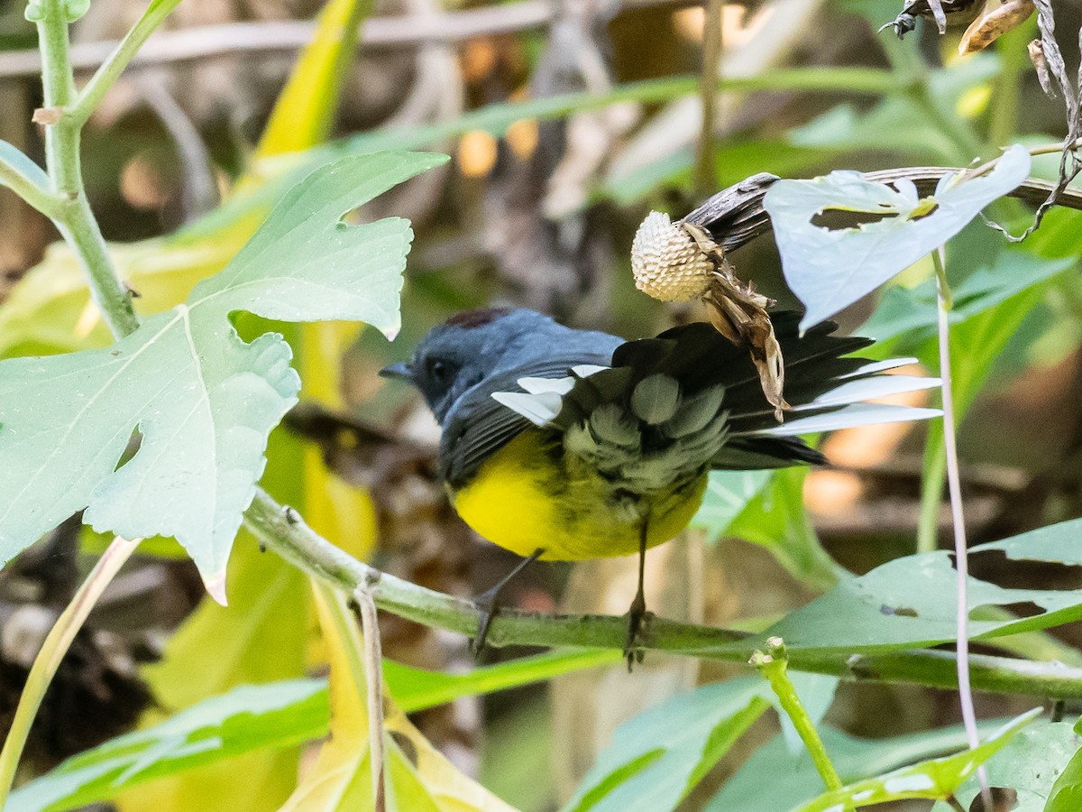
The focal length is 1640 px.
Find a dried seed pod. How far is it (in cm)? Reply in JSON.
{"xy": [713, 285], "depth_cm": 26.2}
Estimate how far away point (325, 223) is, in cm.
27.7
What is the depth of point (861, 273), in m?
0.233
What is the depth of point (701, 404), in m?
0.339
